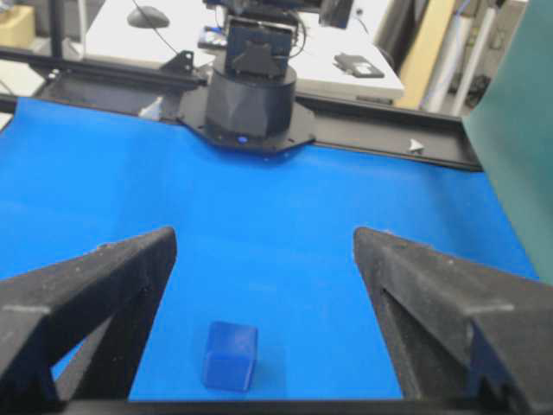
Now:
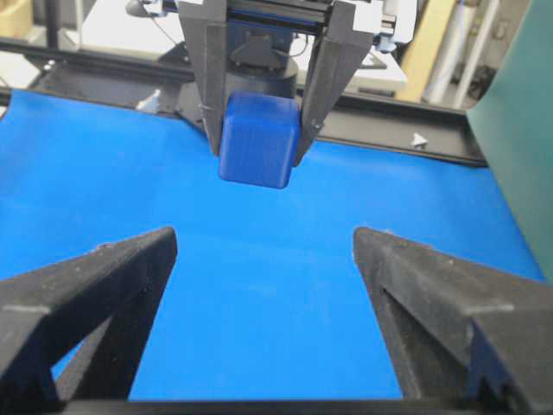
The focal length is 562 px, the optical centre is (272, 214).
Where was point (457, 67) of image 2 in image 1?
[455, 77]
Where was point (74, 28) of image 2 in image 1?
[78, 38]
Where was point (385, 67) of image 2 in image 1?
[383, 75]
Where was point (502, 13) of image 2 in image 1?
[498, 24]
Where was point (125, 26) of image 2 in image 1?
[128, 37]
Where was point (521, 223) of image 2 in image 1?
[515, 225]
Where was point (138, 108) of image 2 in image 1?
[141, 115]
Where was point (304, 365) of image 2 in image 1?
[303, 361]
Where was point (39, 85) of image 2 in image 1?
[44, 93]
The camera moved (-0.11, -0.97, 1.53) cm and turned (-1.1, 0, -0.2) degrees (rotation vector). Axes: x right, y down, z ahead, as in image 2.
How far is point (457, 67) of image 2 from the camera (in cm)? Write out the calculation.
In image 1: (455, 77)
Lens distortion: small
With the camera's turn undone = (455, 77) rotated by (1.1, 0, 0.2) degrees = (456, 66)
Shift in x = 456 − 457 = -1 px, too small to triangulate
Depth by eye ≈ 276.2 cm
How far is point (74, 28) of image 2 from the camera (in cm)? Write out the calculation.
In image 1: (78, 38)
Lens distortion: small
With the camera's turn undone = (78, 38) rotated by (1.1, 0, 0.2) degrees = (77, 25)
Shift in x = 77 − 74 = 3 px, too small to triangulate
Depth by eye ≈ 93.3 cm
